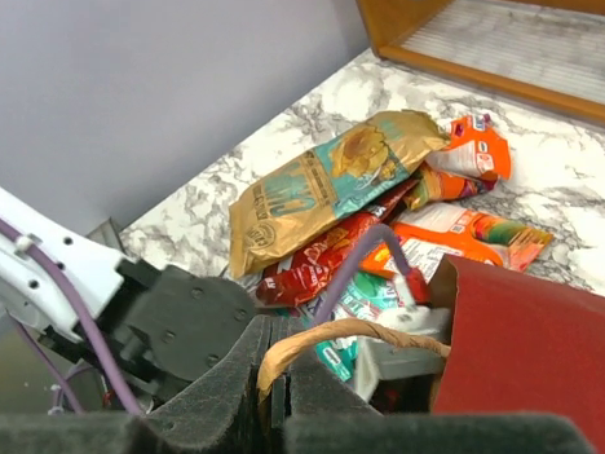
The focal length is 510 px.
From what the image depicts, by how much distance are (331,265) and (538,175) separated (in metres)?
0.251

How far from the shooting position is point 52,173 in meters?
0.756

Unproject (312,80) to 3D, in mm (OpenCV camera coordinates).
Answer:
(16, -246, 879)

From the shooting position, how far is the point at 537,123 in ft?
2.002

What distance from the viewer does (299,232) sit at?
0.554 metres

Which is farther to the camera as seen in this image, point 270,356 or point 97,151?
point 97,151

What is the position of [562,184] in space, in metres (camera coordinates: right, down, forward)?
(0.276, -0.045, 0.542)

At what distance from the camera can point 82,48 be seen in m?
0.690

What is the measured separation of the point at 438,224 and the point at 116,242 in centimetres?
50.4

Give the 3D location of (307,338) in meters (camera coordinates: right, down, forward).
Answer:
(0.001, 0.026, 0.117)

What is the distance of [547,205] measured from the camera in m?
0.533

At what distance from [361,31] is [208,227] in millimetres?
425

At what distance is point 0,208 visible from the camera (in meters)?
0.304

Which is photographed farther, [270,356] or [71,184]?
[71,184]

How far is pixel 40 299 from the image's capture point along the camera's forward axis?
29.7 centimetres

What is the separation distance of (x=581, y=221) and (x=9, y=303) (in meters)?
0.504

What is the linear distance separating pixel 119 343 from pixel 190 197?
51.2 cm

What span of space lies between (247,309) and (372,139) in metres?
0.387

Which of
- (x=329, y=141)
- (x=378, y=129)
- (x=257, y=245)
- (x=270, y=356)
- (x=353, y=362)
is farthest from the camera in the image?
(x=329, y=141)

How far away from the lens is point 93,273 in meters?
0.307

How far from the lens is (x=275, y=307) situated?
525 mm

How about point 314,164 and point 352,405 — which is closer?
point 352,405

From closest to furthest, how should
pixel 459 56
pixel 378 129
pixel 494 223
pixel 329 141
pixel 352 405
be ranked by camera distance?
pixel 352 405 → pixel 494 223 → pixel 378 129 → pixel 329 141 → pixel 459 56
